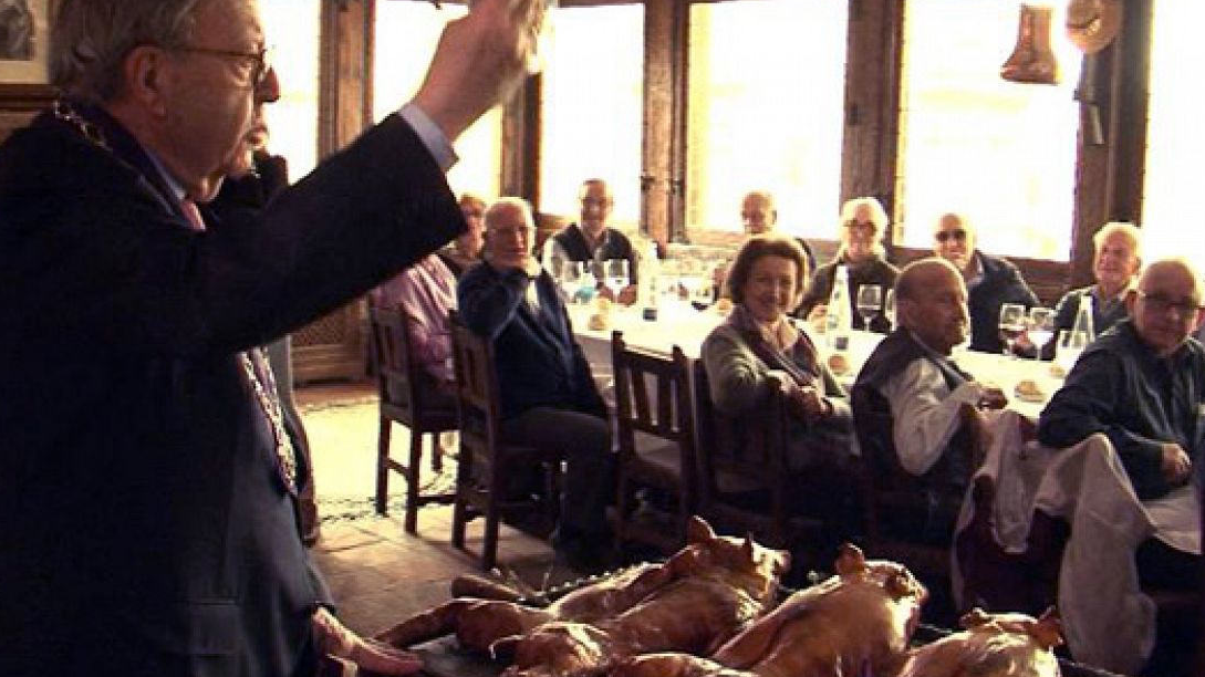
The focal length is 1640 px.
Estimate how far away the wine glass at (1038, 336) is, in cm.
544.5
